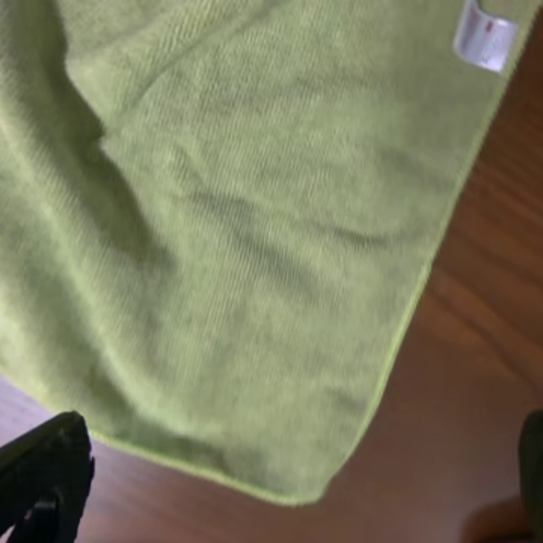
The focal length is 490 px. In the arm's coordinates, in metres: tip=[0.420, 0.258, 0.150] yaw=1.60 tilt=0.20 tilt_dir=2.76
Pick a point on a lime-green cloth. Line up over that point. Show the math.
Lime-green cloth: at (142, 187)
Spot straight below the gripper: (273, 262)
Gap right in the image ≈ -0.063 m
Gap up in the image ≈ 0.038 m
Image right, in the arm's axes = (cos(yaw), sin(yaw)) = (cos(1.60), sin(1.60)) = (-0.029, 1.000)
Image up, in the arm's axes = (-sin(yaw), cos(yaw)) = (-1.000, -0.029)
Move = gap right × image right + gap up × image up = -0.063 × (-0.029, 1.000) + 0.038 × (-1.000, -0.029) = (-0.036, -0.064) m
New position = tip + move = (0.420, 0.258) + (-0.036, -0.064) = (0.384, 0.194) m
Length of the move = √((-0.036)² + (-0.064)²) = 0.073 m
Lined up before the move (within 0.02 m)? 0.073 ≥ 0.02, so no
